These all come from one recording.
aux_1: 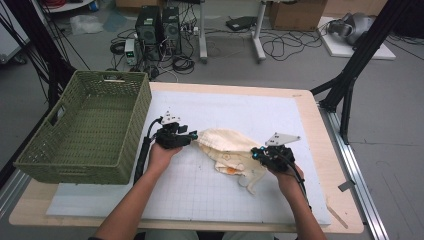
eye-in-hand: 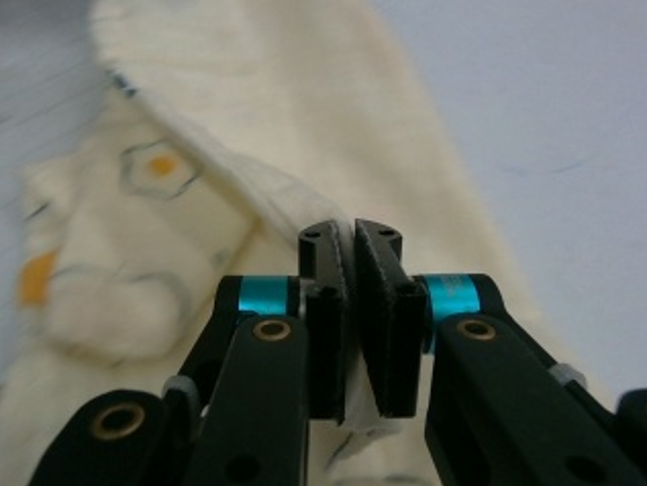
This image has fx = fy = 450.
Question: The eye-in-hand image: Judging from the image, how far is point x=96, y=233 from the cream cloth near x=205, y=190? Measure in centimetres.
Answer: About 3.9 centimetres

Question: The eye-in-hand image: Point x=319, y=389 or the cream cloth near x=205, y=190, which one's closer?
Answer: Point x=319, y=389

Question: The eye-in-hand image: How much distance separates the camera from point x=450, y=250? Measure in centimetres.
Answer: About 16.4 centimetres

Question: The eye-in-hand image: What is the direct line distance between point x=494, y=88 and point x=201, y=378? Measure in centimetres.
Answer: About 20.2 centimetres

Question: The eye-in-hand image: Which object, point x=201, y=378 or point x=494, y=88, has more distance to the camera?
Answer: Point x=494, y=88

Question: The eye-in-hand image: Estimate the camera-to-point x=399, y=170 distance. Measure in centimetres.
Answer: About 17.9 centimetres

